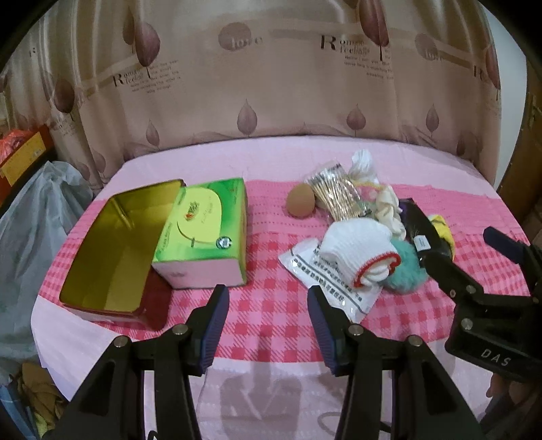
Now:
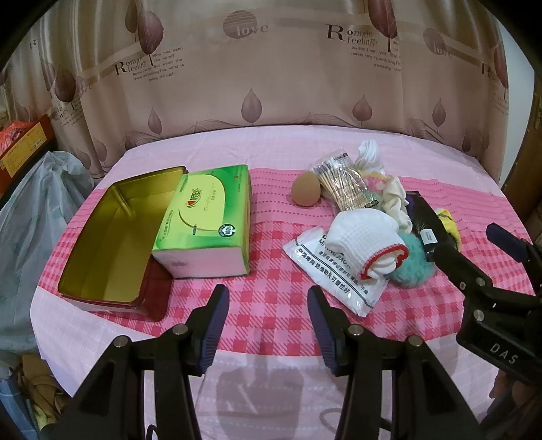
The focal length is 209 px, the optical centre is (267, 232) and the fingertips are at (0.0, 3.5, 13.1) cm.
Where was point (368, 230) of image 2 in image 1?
[361, 239]
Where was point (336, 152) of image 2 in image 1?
[330, 162]
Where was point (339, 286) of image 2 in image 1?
[333, 294]
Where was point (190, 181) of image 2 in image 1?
[187, 194]
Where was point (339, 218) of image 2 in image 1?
[333, 228]
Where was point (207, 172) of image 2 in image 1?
[204, 186]
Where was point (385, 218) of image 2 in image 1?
[378, 226]
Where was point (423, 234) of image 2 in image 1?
[417, 241]
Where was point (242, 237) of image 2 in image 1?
[239, 249]
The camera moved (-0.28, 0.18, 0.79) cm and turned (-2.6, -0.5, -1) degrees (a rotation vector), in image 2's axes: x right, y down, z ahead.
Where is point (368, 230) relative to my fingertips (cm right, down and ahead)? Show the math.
Same point in image 1: (361, 239)
Lens distortion: small
Corrected for the turn = (361, 239) rotated by (2.6, 0.5, 1) degrees = (363, 231)
Disparity in x = 363 - 368 = -5 px, too small to triangulate
Depth: about 19.3 cm
Right of the camera: about 10.2 cm
Down from the camera: about -0.2 cm
Offset = (right, down, depth) - fingertips = (10.2, -0.2, 19.3) - (0.0, 3.5, 13.1) = (10.2, -3.7, 6.2) cm
Between the fingers? no
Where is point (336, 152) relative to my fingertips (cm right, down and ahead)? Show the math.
Same point in image 1: (330, 162)
Lens distortion: small
Corrected for the turn = (330, 162) rotated by (2.6, 0.5, 1) degrees = (334, 152)
Disparity in x = 334 - 336 = -2 px, too small to triangulate
Depth: about 27.5 cm
Right of the camera: about 10.1 cm
Down from the camera: about -11.7 cm
Offset = (right, down, depth) - fingertips = (10.1, -11.7, 27.5) - (0.0, 3.5, 13.1) = (10.1, -15.2, 14.4) cm
Between the fingers? no
